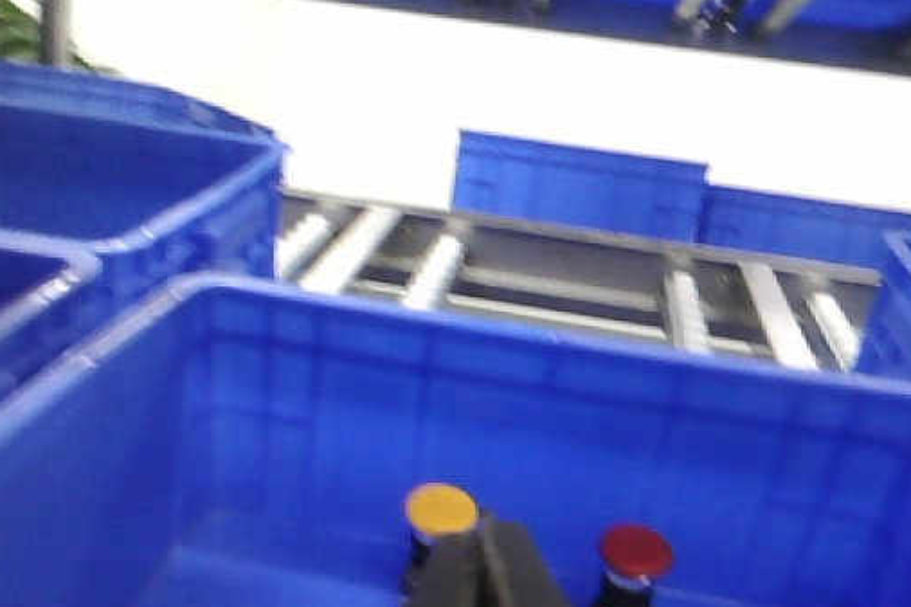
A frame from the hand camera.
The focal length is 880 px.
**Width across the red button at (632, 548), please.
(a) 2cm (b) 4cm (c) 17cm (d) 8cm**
b

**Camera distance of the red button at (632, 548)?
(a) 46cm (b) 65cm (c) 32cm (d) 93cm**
a

